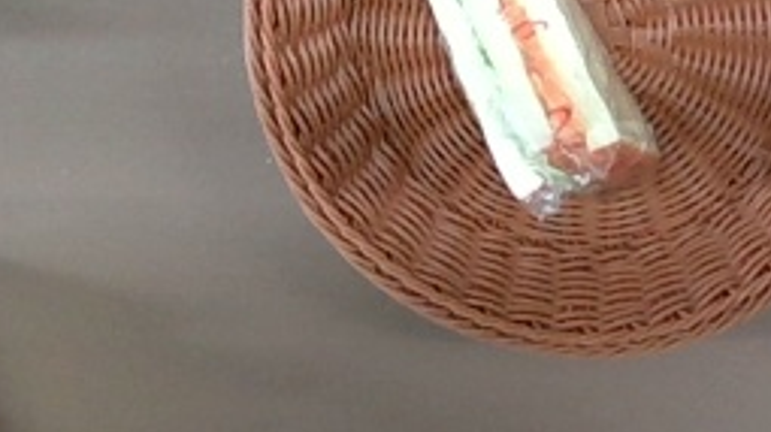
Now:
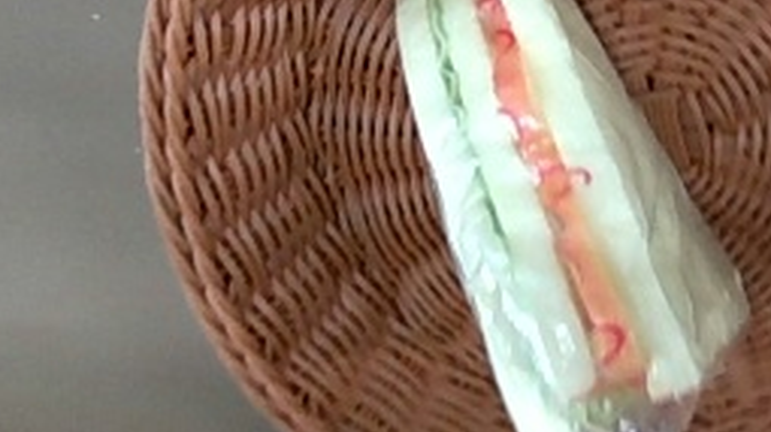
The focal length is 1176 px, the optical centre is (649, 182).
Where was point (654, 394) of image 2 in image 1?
[591, 146]
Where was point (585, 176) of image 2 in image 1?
[543, 25]
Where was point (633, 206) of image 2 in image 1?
[576, 46]
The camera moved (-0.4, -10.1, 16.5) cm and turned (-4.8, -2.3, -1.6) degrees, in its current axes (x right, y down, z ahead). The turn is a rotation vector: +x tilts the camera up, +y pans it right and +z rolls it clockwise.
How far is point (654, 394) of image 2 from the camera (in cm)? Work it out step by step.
Same point in image 1: (591, 146)
Lens distortion: small
With the camera's turn undone = (591, 146) rotated by (4.8, 2.3, 1.6) degrees = (640, 46)
Disparity in y = 46 − 394 = -348 px
Pixels from centre = 46 − 182 = -136 px
Depth = (focal length × move down − pixels from centre × move ahead) ÷ disparity = (1176 × (-10.1) − (-136) × 16.5) ÷ (-348) = (-11877.6 − (-2244)) ÷ (-348) = -9633.6 ÷ (-348) = 27.7 cm
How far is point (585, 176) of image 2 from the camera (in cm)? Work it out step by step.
Same point in image 1: (543, 25)
Lens distortion: small
With the camera's turn undone = (543, 25) rotated by (4.8, 2.3, 1.6) degrees = (595, -78)
Disparity in y = -78 − 176 = -254 px
Pixels from centre = -78 − 182 = -260 px
Depth = (focal length × move down − pixels from centre × move ahead) ÷ disparity = (1176 × (-10.1) − (-260) × 16.5) ÷ (-254) = (-11877.6 − (-4290)) ÷ (-254) = -7587.6 ÷ (-254) = 29.9 cm
